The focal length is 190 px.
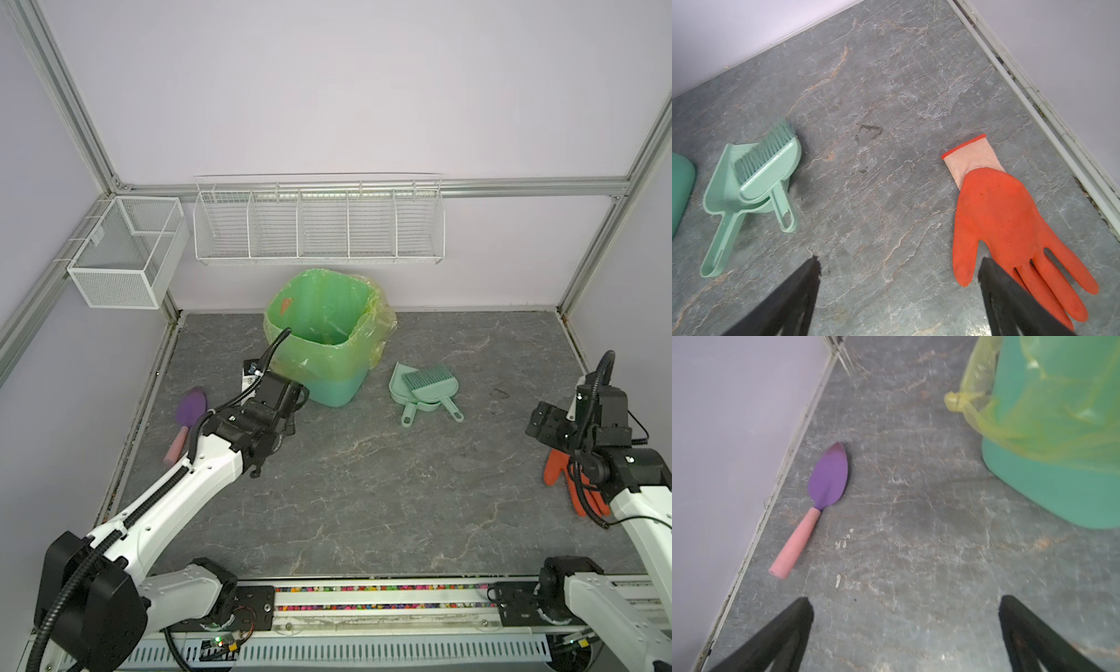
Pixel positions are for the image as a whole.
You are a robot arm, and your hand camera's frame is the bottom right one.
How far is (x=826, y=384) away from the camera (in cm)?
40.8

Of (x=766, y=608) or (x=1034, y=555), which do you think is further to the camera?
(x=766, y=608)

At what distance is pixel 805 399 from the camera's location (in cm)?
44.3

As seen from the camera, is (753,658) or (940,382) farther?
(940,382)

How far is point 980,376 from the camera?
6.57 inches

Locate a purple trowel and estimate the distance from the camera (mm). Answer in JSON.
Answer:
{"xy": [829, 478], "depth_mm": 322}

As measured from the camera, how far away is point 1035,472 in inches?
7.58

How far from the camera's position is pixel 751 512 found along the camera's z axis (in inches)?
14.66

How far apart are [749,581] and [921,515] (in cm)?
29.5

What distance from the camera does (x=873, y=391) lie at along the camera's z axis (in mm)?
370

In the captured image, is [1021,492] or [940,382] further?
[940,382]

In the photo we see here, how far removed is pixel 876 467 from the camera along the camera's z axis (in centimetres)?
31.7

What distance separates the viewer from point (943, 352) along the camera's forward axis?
356mm

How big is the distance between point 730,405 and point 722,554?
23.9 centimetres

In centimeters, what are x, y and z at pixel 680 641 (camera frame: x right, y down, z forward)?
(-34.5, 20.5, 31.5)

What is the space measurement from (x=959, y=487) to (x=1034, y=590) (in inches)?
5.75

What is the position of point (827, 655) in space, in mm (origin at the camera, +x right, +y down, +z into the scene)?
(-90, 185, 252)

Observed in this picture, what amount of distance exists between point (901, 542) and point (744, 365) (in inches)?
15.26
